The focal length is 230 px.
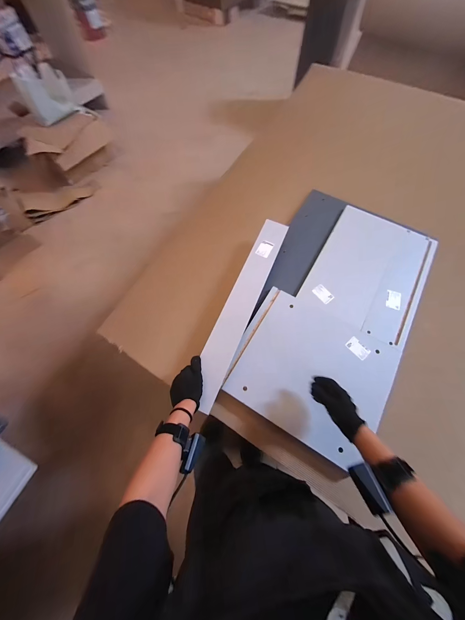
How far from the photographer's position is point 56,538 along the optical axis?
1344mm

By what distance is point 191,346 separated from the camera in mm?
712

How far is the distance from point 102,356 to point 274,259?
1.62m

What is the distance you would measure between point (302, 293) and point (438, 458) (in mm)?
591

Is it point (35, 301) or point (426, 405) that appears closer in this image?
point (426, 405)

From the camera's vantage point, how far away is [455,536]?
11.70 inches

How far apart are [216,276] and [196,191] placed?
188.9 centimetres

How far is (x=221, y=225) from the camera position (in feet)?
3.42

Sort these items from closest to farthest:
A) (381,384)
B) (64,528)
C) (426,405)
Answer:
(381,384)
(426,405)
(64,528)

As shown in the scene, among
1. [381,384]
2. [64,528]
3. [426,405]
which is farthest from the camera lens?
[64,528]

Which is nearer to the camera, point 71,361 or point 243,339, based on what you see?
point 243,339

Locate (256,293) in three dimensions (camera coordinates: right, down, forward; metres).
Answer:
(0.070, -0.050, 0.674)

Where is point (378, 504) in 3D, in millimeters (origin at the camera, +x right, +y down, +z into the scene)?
(229, 304, 354)

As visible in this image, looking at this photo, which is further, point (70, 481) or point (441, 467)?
point (70, 481)

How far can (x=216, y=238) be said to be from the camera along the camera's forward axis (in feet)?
3.29

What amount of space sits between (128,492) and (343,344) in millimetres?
588

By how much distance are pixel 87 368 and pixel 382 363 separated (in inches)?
73.47

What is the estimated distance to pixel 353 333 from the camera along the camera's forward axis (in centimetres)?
65.4

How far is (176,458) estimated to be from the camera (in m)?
0.41

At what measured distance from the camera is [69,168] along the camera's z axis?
209.5cm

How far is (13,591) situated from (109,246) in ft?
7.30

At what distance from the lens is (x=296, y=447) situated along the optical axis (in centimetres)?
58.2

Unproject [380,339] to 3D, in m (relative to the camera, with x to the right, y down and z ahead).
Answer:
(0.424, 0.086, 0.648)
